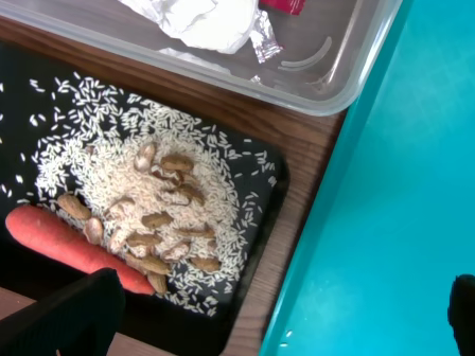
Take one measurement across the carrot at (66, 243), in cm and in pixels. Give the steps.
Physical size ≈ 12.9 cm
Edge pixels: (9, 215), (151, 286)
Size in the image = √((151 − 9)² + (286 − 215)²) = 159 px
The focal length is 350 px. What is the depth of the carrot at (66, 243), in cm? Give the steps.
Distance from the camera = focal length × physical size ÷ size in the image = 350 × 12.9 ÷ 159 = 28.4 cm
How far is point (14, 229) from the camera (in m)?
0.277
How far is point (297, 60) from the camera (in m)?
0.248
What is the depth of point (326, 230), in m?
0.278
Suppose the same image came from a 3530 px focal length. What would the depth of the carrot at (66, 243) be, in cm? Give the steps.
Distance from the camera = focal length × physical size ÷ size in the image = 3530 × 12.9 ÷ 159 = 286.4 cm
